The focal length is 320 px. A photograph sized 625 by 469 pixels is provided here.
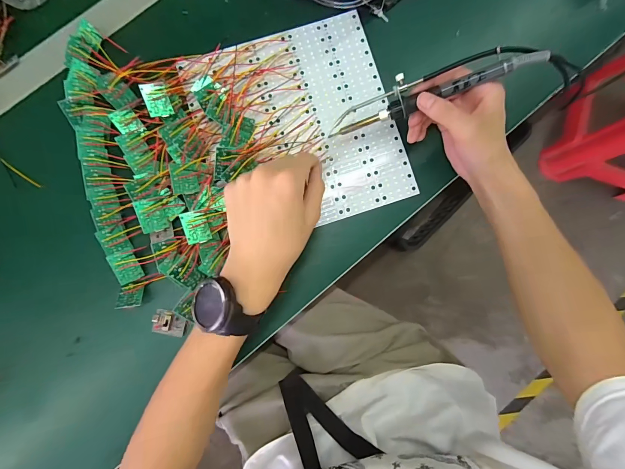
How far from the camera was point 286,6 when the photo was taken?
387 millimetres

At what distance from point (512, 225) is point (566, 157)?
1.107m

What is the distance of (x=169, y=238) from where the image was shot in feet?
1.148

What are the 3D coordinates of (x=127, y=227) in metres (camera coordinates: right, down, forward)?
(-0.211, -0.008, 0.360)

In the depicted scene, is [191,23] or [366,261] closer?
[191,23]

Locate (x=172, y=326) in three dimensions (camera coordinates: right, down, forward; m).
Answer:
(-0.157, 0.102, 0.352)

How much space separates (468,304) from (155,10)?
3.968 ft

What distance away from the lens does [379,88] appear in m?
0.380

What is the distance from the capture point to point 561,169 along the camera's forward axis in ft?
3.941

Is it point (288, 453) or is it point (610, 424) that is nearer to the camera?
point (610, 424)

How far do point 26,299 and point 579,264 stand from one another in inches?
25.38

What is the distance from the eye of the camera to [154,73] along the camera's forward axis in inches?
14.29

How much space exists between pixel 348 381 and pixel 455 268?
0.848m

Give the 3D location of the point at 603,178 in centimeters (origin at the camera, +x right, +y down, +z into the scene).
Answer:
(102.6, -19.9, 111.2)

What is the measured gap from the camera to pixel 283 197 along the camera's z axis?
269 millimetres

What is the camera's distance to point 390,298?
1081 mm

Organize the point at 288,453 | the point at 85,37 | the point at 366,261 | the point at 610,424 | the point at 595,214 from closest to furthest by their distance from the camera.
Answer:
the point at 610,424, the point at 85,37, the point at 288,453, the point at 366,261, the point at 595,214

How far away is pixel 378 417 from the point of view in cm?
42.9

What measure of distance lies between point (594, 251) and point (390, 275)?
862mm

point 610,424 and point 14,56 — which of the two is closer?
point 610,424

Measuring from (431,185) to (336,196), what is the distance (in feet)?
0.380

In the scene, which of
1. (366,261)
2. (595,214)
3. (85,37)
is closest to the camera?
(85,37)

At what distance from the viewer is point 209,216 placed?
35.2 centimetres
